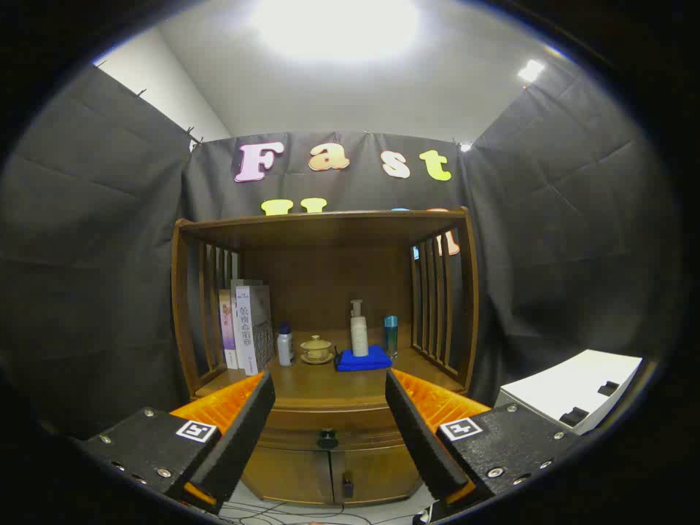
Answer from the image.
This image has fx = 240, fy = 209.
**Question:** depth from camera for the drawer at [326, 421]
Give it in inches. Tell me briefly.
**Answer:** I'd say 13.3 inches.

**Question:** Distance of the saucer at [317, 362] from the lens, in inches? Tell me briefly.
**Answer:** The camera is 22.4 inches from the saucer at [317, 362].

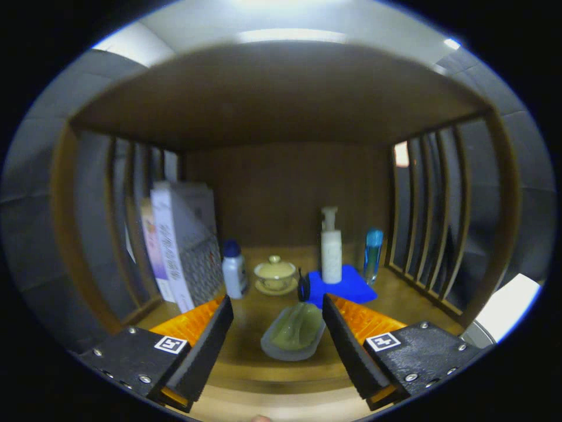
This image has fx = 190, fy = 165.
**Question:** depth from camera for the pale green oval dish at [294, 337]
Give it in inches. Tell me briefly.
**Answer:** I'd say 7.4 inches.

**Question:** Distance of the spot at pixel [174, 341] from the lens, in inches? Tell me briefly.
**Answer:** The camera is 2.3 inches from the spot at pixel [174, 341].

